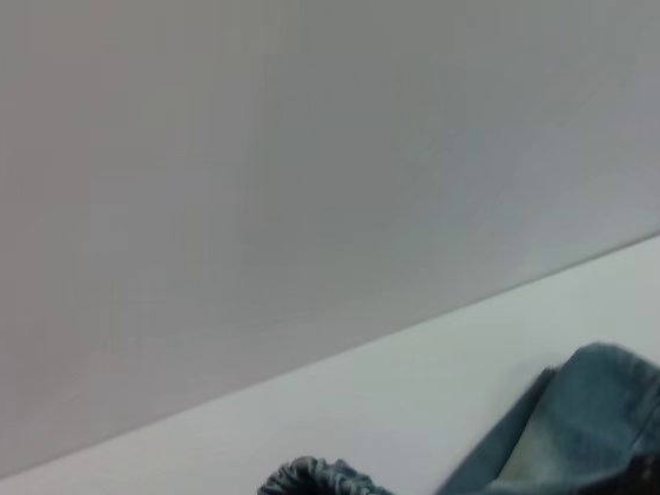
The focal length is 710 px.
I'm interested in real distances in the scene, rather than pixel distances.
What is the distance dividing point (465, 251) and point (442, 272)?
0.086 ft

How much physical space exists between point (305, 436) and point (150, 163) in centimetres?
23.3

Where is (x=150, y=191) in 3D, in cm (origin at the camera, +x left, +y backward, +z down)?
(9.9, -39.2, -3.1)

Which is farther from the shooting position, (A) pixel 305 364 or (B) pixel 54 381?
(A) pixel 305 364

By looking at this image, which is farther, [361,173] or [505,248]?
[505,248]

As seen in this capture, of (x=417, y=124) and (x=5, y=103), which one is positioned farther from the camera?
(x=417, y=124)

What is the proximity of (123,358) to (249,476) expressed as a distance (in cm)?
11.6

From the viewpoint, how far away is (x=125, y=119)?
36.1cm

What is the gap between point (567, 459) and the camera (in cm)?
46.7

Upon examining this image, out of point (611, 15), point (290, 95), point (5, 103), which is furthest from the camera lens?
point (611, 15)

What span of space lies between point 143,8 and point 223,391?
0.929 ft

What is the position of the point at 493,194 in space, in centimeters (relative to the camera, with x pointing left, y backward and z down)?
(-13.0, -57.6, -4.2)

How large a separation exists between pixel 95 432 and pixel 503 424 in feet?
0.95

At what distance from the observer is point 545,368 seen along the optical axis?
0.59m

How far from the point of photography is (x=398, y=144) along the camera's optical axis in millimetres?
482

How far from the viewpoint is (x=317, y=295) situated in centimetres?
52.0

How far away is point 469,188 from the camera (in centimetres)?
55.3

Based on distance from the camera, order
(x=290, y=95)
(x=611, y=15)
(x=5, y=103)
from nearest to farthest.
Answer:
(x=5, y=103) < (x=290, y=95) < (x=611, y=15)

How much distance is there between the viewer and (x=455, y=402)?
0.55 metres

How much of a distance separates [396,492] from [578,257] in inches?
13.65

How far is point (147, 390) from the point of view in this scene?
47.3cm

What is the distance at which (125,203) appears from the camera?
15.25 inches

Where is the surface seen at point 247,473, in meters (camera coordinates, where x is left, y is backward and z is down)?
(0.055, -0.475, 0.152)
